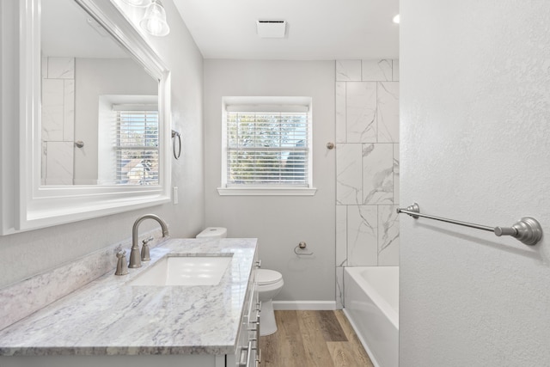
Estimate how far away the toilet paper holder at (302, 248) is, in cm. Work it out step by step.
Endpoints: (294, 252), (313, 252)
True size ~ 18.4 cm
Size in pixels = 313 - 294 = 19 px
Focal length ~ 280 px
Depth = focal length * true size / size in pixels = 280 * 18.4 / 19 = 271.2 cm
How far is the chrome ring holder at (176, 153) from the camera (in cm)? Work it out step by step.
Endpoints: (174, 130), (177, 160)
True size ~ 20.2 cm
Size in pixels = sqrt((177 - 174)**2 + (160 - 130)**2) = 30 px
Depth = focal length * true size / size in pixels = 280 * 20.2 / 30 = 188.5 cm
